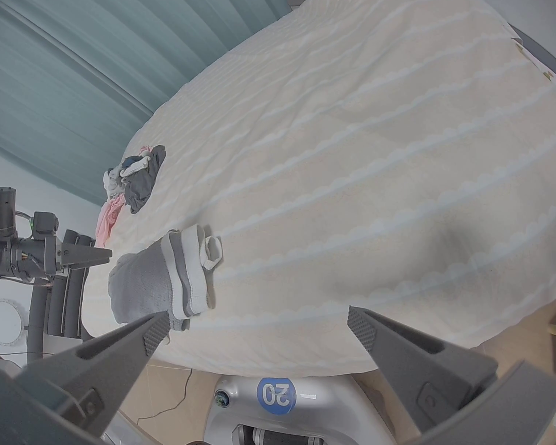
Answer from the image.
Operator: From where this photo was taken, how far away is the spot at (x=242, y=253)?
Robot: 29.7 cm
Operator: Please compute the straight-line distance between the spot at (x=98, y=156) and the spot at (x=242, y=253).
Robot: 219.0 cm
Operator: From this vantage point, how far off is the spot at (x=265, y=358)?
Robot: 23.3 cm
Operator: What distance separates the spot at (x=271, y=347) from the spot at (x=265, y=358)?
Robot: 2.4 cm
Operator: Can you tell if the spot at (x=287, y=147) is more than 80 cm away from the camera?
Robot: no
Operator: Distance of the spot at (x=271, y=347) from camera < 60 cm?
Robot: yes
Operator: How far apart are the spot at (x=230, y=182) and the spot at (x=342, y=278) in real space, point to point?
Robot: 26.8 cm
